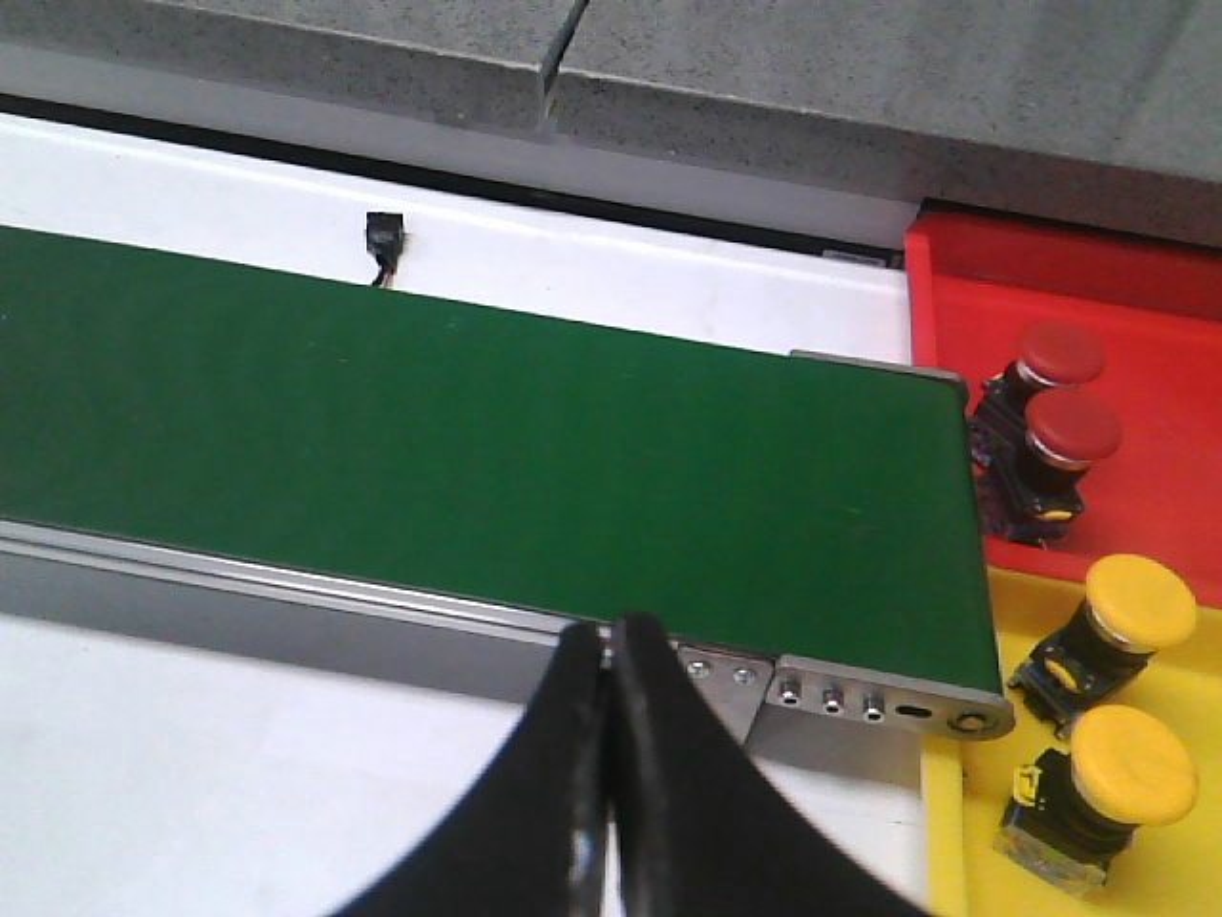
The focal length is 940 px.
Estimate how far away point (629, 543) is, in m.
0.342
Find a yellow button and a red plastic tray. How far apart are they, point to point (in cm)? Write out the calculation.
Yellow button: pixel (1135, 774), depth ≈ 28.9 cm
Red plastic tray: pixel (986, 276), depth ≈ 56.1 cm
Offset in the image plane ≈ 20.8 cm
Depth offset = 56.1 - 28.9 = 27.2 cm
Straight-line distance = sqrt(offset in the image plane^2 + depth offset^2) = sqrt(20.8^2 + 27.2^2) = 34.2 cm
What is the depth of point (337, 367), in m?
0.388
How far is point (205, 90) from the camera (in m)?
0.583
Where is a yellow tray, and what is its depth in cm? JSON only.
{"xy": [1169, 877], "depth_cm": 34.3}
